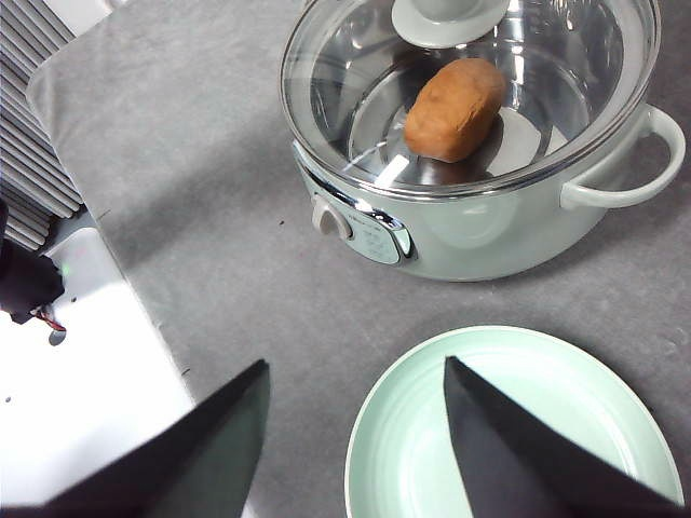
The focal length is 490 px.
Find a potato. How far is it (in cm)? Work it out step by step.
Location: (451, 113)
Opposite edges: (431, 157), (480, 59)
Apparent size = sqrt((480 - 431)**2 + (157 - 59)**2) = 110 px
True size ~ 8.3 cm
Distance = focal length * true size / apparent size = 490 * 8.3 / 110 = 37.0 cm
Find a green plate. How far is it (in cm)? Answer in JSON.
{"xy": [402, 469], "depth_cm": 34.0}
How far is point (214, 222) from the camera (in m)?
0.49
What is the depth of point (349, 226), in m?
0.34
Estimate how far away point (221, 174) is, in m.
0.51
